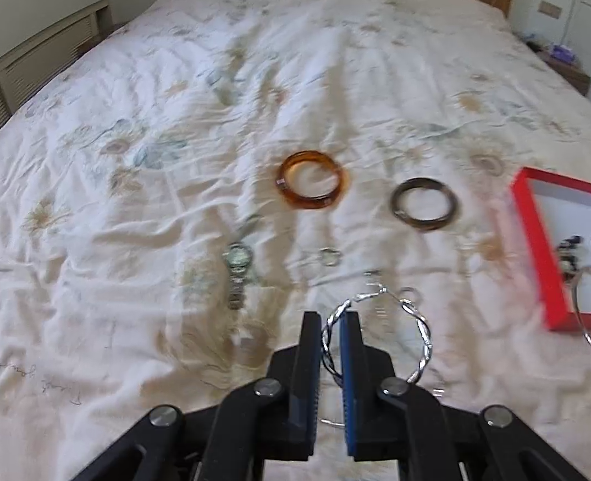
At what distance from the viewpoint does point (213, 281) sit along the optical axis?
287 mm

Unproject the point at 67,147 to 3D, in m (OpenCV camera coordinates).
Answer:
(-0.386, -0.150, 0.456)

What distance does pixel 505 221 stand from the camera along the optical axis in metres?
0.343

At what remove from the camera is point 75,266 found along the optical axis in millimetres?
299

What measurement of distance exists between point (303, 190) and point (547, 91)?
29.80 inches

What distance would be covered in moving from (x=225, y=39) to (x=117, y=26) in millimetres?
1446

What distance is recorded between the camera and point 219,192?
353 mm

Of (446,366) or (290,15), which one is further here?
(290,15)

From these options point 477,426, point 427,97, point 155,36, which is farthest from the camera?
point 155,36

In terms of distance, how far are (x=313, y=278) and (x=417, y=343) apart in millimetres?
110

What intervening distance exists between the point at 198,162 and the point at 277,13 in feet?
2.676

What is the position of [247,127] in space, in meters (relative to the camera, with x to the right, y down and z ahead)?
(-0.070, -0.157, 0.454)

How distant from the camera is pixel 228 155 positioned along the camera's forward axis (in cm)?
40.6

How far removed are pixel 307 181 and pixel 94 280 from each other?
252 millimetres

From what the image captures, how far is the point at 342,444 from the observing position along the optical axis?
21.2 centimetres

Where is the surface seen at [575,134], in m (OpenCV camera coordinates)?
(0.562, -0.216, 0.484)

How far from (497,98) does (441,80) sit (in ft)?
0.408

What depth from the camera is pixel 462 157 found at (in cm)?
40.7

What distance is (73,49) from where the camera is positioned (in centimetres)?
129.8

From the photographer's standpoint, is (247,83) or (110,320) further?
(247,83)

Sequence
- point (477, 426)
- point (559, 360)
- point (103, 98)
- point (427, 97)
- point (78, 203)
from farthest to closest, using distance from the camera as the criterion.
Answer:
point (103, 98), point (427, 97), point (78, 203), point (559, 360), point (477, 426)

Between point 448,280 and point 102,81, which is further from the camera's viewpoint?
point 102,81

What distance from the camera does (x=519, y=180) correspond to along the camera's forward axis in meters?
0.339
